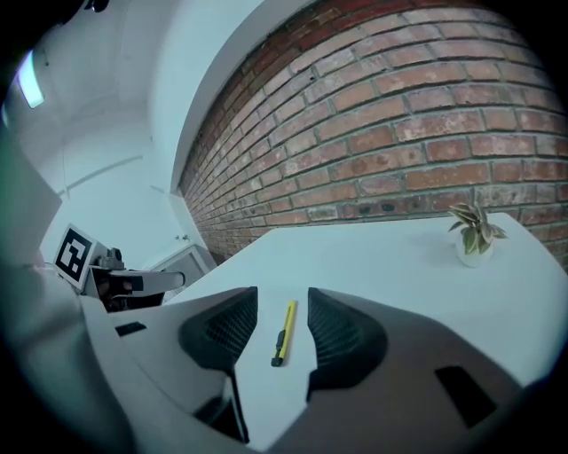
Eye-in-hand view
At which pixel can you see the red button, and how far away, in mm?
I don't see a red button.
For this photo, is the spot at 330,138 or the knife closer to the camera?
The knife, by the look of it.
